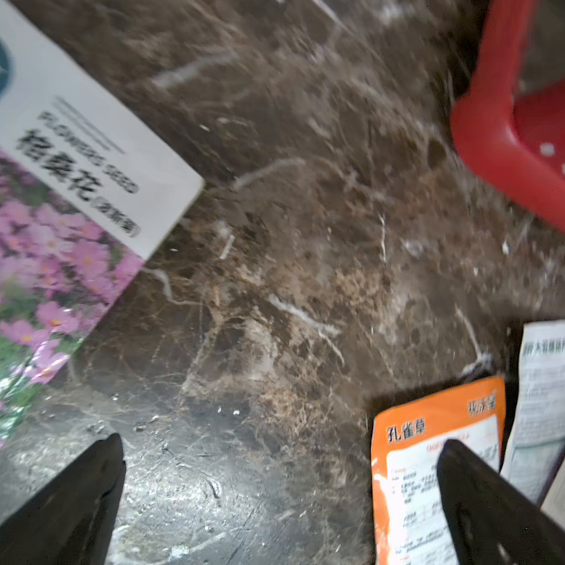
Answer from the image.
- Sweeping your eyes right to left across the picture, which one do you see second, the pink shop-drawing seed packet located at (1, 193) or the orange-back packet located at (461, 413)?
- the pink shop-drawing seed packet
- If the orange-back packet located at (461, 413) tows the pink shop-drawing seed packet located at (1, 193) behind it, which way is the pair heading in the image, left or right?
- right
